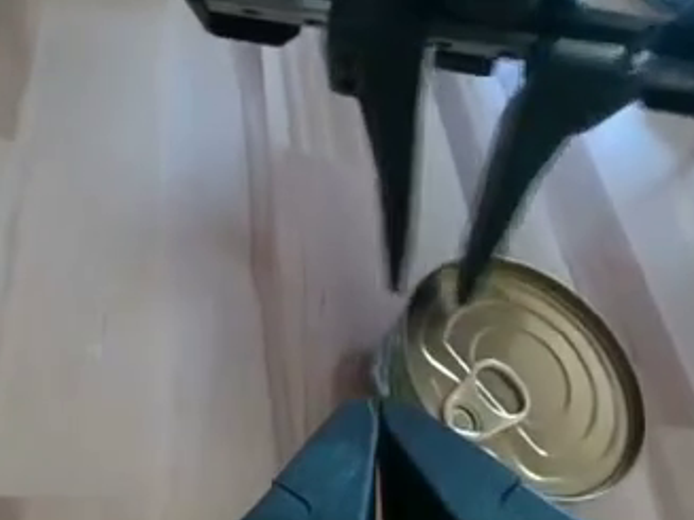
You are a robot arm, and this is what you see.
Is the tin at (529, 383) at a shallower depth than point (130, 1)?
yes

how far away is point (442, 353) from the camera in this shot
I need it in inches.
8.4 inches

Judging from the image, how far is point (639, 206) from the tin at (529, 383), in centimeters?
17.5 centimeters

